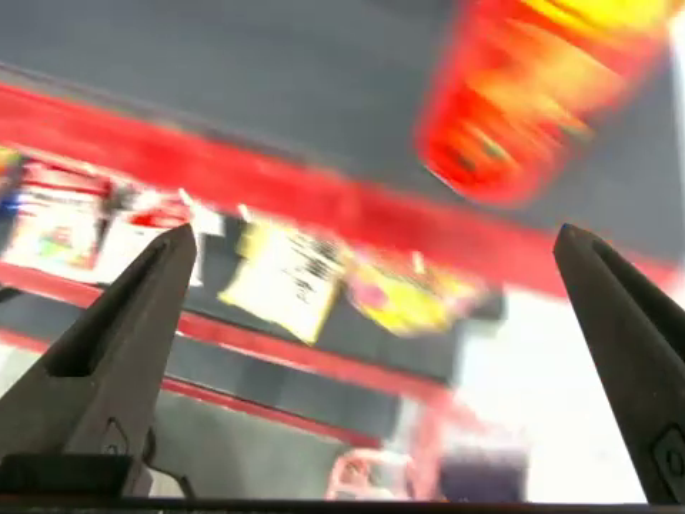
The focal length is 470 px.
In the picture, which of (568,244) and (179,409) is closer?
(568,244)

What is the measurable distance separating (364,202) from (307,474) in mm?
923

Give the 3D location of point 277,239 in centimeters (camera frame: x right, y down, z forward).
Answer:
(-9.1, -2.3, 65.7)

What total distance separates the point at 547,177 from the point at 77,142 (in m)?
0.264

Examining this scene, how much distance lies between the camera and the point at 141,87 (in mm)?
259

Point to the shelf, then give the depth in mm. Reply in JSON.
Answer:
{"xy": [169, 143], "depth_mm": 255}

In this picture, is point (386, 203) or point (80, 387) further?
point (386, 203)

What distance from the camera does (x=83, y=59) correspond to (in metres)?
0.264

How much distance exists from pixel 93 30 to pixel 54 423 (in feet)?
0.923

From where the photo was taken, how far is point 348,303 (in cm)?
65.5

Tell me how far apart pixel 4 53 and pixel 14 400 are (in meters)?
0.271

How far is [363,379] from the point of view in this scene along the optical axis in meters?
0.647

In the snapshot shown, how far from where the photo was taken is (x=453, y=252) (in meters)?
0.266

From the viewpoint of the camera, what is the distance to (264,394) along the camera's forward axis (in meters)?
0.982

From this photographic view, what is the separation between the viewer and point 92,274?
25.14 inches

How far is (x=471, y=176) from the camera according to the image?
23.6 cm

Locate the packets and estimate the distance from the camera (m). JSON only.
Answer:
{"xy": [297, 279], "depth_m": 0.641}

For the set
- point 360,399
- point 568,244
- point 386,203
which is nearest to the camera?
point 568,244

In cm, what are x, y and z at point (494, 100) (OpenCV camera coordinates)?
(6.4, -6.5, 19.9)
